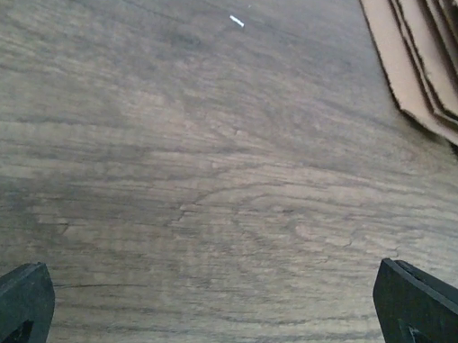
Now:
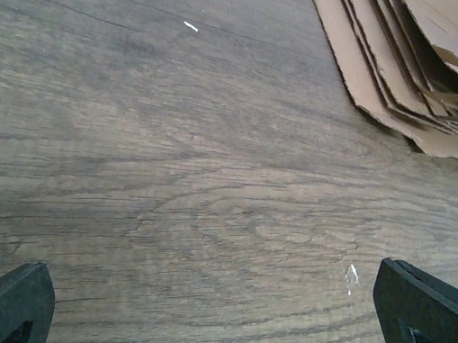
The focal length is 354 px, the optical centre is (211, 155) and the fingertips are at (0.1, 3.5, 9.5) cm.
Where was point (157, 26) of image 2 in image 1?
[204, 19]
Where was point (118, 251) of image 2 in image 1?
[160, 240]
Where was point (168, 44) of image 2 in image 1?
[214, 38]
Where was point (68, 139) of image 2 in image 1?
[116, 127]
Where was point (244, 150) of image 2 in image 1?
[286, 148]
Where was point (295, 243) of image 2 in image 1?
[334, 246]
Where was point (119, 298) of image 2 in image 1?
[160, 287]
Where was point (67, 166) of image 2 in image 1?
[113, 153]
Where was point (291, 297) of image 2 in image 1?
[329, 300]
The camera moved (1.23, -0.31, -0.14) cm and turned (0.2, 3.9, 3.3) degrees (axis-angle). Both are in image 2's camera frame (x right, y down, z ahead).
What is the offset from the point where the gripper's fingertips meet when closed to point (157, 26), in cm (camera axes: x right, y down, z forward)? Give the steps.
In image 1: (204, 19)
Lens distortion: small
With the camera's turn undone = (204, 19) rotated by (-0.2, -3.9, -3.3) degrees = (172, 21)
Parallax in x = 172 - 157 = 15 px
Pixels from centre = 172 - 211 = -39 px
Depth = (focal length · move right - pixels from centre · move ahead) / parallax = (354 · 1.23 - (-39) · (-0.14)) / 15 = (435.42 - 5.46) / 15 = 429.96 / 15 = 28.7 cm
Right of the camera = (x - centre x) · depth / focal length = (157 - 211) · 28.7 / 354 = -4.4 cm
Down from the camera = (y - centre y) · depth / focal length = (26 - 155) · 28.7 / 354 = -10.5 cm
From the fingertips = (right, down, depth) - fingertips = (-4.4, -10.5, 28.7) - (0.1, 3.5, 9.5) = (-4.5, -14.0, 19.2) cm
Between the fingers? no
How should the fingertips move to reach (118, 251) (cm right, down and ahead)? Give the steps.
In image 1: (160, 240)
Lens distortion: small
With the camera's turn undone = (160, 240) rotated by (-0.2, -3.9, -3.3) degrees = (140, 246)
Parallax in x = 140 - 118 = 22 px
Pixels from centre = 140 - 211 = -71 px
Depth = (focal length · move right - pixels from centre · move ahead) / parallax = (354 · 1.23 - (-71) · (-0.14)) / 22 = (435.42 - 9.94) / 22 = 425.48 / 22 = 19.3 cm
Right of the camera = (x - centre x) · depth / focal length = (118 - 211) · 19.3 / 354 = -5.1 cm
Down from the camera = (y - centre y) · depth / focal length = (251 - 155) · 19.3 / 354 = 5.2 cm
From the fingertips = (right, down, depth) - fingertips = (-5.1, 5.2, 19.3) - (0.1, 3.5, 9.5) = (-5.2, 1.7, 9.8) cm
Between the fingers? no
